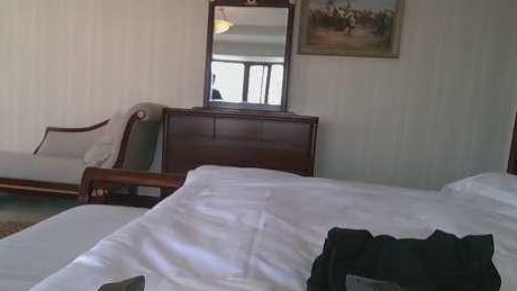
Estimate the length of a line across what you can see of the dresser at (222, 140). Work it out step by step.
True size ≈ 111.5 cm
Opposite edges: (163, 140), (315, 142)
Size in pixels = √((315 - 163)² + (142 - 140)²) = 152 px
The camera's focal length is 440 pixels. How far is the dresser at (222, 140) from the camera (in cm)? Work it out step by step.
Depth = focal length · true size / size in pixels = 440 · 111.5 / 152 = 322.8 cm
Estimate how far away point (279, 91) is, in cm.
358.9
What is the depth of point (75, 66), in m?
3.815
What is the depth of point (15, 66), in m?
3.888
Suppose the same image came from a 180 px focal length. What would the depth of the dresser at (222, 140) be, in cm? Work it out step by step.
Depth = focal length · true size / size in pixels = 180 · 111.5 / 152 = 132.0 cm
